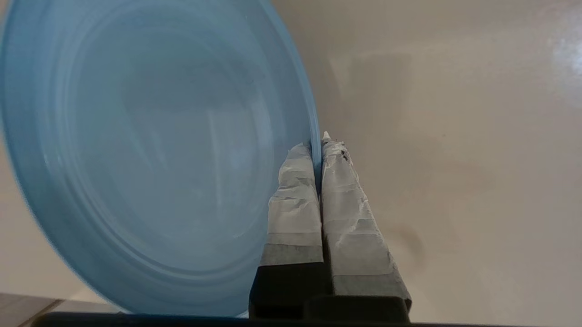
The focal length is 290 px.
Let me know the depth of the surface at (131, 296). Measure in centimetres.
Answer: 18.8
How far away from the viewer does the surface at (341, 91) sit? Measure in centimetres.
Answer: 14.2
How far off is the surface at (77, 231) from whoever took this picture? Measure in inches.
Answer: 7.6
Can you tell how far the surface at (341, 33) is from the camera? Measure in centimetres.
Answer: 13.5
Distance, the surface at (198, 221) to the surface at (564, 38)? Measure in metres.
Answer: 0.210
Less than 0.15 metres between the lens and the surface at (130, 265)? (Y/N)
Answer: N
